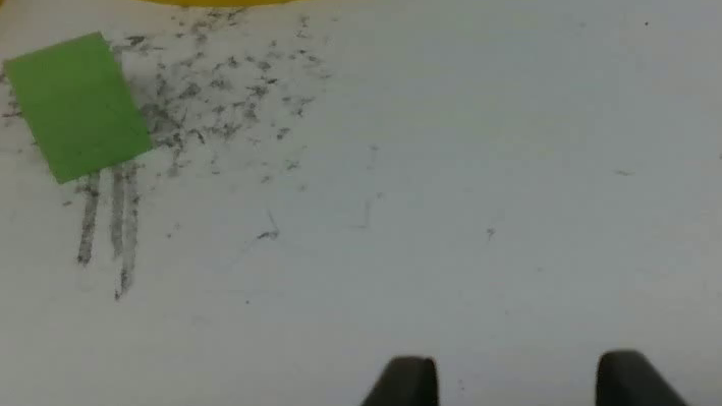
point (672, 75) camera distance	0.340 m.
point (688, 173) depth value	0.301 m.
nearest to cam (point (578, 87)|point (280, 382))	Point (280, 382).
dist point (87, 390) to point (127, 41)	0.183 m.
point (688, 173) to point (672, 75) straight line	0.056 m.
